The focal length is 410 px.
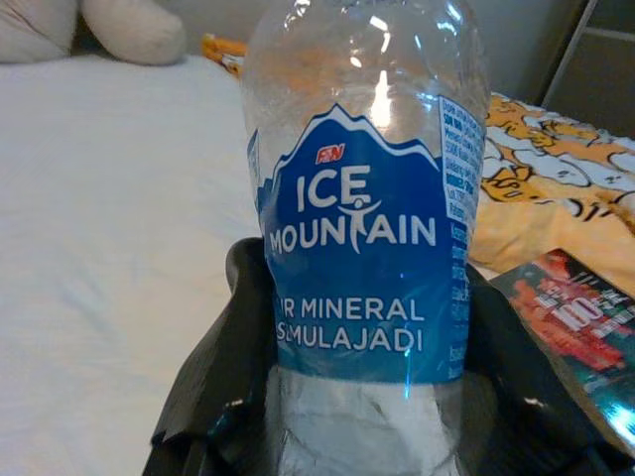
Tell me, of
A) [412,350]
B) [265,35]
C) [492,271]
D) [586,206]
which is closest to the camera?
[412,350]

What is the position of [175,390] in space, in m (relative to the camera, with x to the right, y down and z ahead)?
(-0.023, 0.024, 0.064)

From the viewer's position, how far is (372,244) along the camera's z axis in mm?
63

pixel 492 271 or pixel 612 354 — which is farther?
pixel 492 271

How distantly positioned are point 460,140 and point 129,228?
37.9 cm

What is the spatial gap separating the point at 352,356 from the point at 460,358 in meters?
0.020

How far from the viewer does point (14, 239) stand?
34.8cm

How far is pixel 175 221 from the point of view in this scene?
0.409 meters

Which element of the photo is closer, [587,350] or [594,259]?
[587,350]

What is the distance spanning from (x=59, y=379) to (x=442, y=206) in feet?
0.898

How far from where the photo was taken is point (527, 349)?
0.207 feet

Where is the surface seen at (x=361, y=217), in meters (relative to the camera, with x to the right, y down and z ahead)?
(0.006, -0.003, 0.063)

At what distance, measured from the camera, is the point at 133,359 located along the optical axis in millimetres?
268

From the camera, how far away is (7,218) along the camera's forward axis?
370 mm

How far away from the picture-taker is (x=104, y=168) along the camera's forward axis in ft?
1.560

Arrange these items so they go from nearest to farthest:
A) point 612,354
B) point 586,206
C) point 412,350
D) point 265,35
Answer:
point 412,350 → point 265,35 → point 612,354 → point 586,206

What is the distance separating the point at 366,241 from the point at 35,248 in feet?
1.238

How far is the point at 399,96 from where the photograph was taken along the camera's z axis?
0.228ft

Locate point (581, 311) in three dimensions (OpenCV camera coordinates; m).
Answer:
(0.224, 0.063, 0.348)

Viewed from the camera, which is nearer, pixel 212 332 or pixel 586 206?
pixel 212 332

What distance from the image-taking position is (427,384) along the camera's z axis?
0.064 meters
